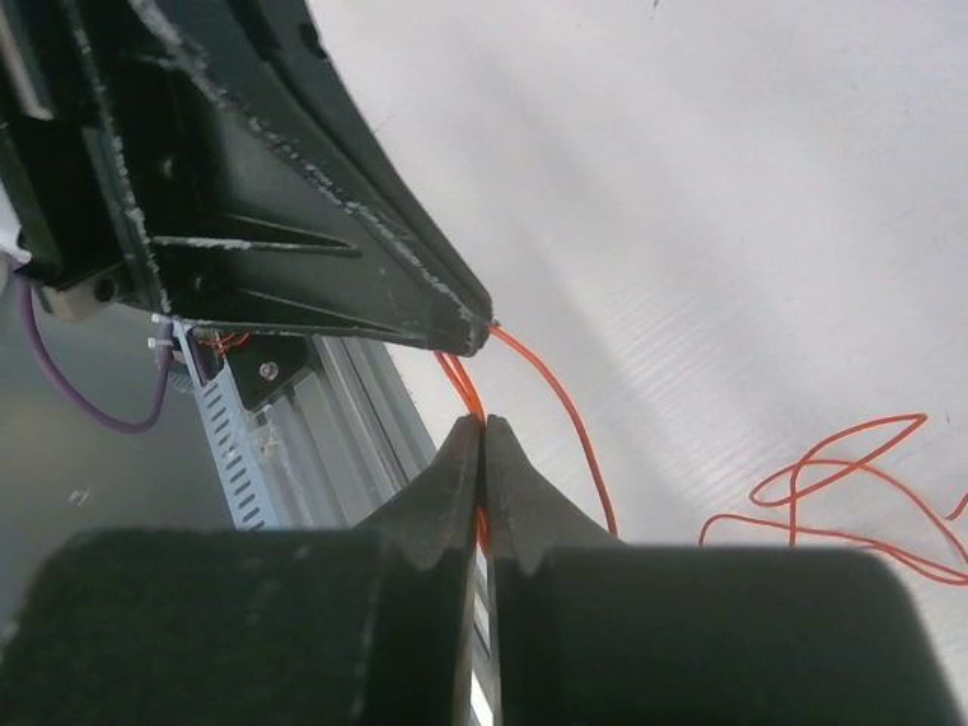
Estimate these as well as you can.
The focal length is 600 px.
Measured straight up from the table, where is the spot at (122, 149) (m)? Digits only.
0.251
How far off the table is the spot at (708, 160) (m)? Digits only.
0.000
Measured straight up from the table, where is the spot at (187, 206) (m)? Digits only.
0.233
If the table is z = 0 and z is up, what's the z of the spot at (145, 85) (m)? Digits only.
0.252
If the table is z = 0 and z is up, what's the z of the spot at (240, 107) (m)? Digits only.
0.246
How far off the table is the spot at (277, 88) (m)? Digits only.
0.244
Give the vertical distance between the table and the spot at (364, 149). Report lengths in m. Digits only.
0.227
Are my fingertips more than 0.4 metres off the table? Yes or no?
No.
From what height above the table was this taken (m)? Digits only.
0.321
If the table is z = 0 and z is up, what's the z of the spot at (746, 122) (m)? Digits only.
0.000
